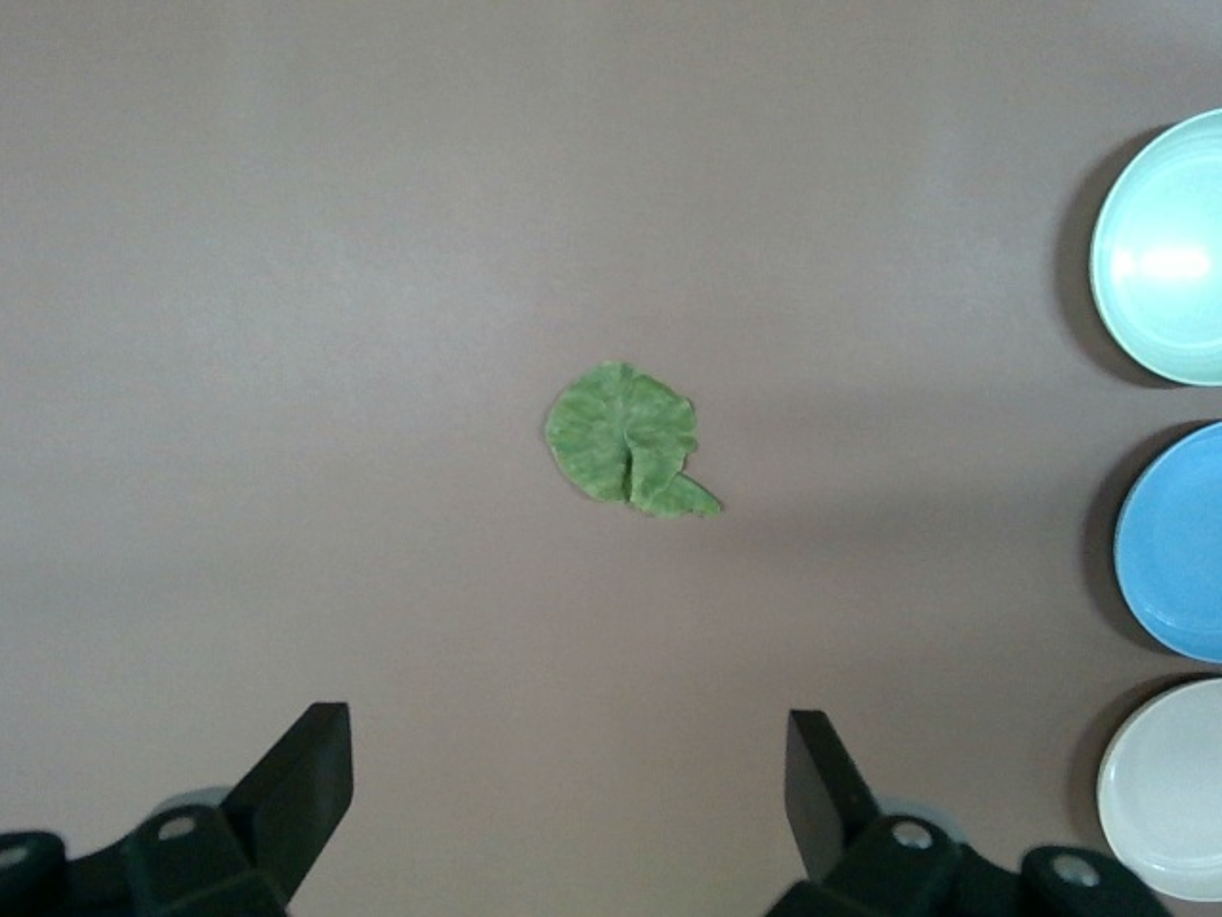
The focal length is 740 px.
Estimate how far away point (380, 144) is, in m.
0.554
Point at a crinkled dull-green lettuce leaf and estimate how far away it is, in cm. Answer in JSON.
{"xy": [621, 430], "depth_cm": 58.1}
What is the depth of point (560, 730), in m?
0.620
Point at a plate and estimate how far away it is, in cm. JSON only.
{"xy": [1156, 247], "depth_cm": 55.3}
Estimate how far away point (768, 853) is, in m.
0.636
